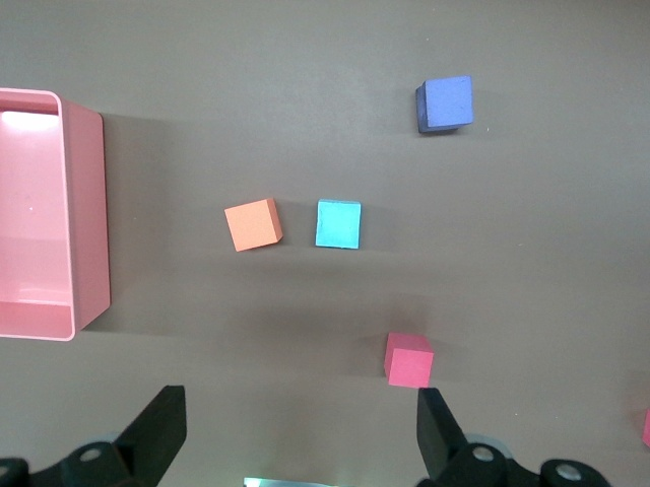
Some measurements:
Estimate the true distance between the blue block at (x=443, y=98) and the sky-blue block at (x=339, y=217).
Estimated: 0.202 m.
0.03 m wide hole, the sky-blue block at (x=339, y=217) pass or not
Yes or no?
No
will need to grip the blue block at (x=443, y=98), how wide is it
0.071 m
